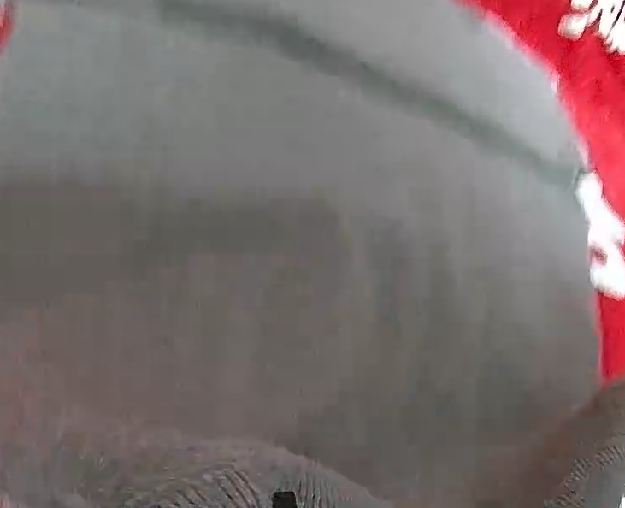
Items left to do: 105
**Question:** Compute the depth of the point located at [269, 233] in camera coordinates.
**Answer:** Roughly 9.4in.

**Question:** the spot at [199, 298] further than 20in from cam
**Answer:** no

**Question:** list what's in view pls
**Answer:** A grey-green fabric-like surface, red material with white markings, ribbed knit-looking fabric and a small dark object at the bottom edge.

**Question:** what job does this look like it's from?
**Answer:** Probably handling fabric or clothes

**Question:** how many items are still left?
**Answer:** There are 105 items left.

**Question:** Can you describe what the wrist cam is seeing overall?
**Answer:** A blurry close-up of a smooth grey-green surface with a darker line curving across its upper part. Bright red material with white markings shows along the right side, and ribbed, knit-looking fabric runs along the bottom. A small dark object pokes in at the bottom edge.

